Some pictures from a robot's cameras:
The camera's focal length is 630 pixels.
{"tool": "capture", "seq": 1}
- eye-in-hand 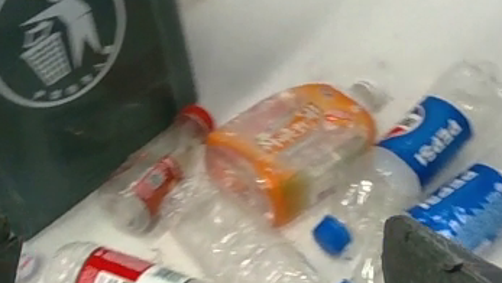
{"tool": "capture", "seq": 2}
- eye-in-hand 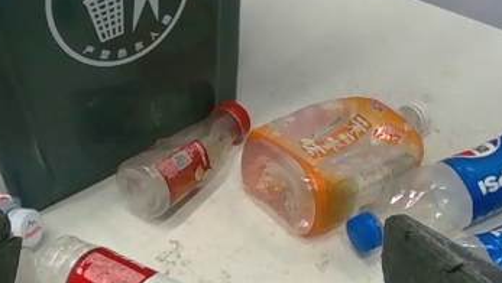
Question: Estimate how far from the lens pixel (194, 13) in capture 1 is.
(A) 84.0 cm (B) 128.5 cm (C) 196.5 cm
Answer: A

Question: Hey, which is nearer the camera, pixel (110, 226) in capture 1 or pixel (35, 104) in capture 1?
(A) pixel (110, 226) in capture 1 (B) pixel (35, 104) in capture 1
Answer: B

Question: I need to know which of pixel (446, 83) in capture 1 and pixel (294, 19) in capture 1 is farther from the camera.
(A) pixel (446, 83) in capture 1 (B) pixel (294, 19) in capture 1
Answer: B

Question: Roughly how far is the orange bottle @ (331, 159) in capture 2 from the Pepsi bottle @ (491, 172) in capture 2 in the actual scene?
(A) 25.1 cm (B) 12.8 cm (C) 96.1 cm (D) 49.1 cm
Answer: B

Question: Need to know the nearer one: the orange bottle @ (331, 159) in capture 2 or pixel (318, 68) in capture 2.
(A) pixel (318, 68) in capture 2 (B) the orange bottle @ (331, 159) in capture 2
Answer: B

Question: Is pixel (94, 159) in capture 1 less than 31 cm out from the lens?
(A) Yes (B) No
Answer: B

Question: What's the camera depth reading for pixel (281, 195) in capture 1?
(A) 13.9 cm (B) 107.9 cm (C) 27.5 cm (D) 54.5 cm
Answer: D

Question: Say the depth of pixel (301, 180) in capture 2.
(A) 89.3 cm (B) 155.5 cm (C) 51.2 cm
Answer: C

